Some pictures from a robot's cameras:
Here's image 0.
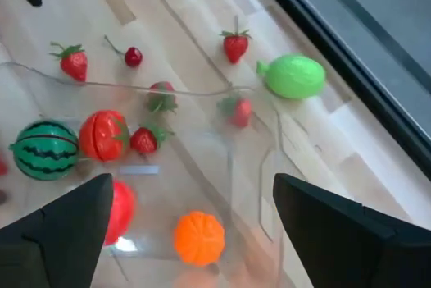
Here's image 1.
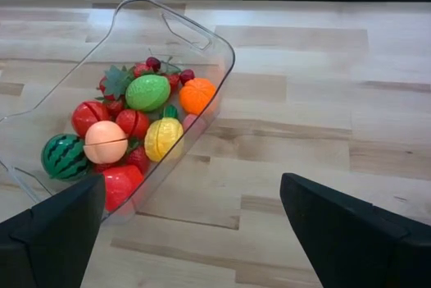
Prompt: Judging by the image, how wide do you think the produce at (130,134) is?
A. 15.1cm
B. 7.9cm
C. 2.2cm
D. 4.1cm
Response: D

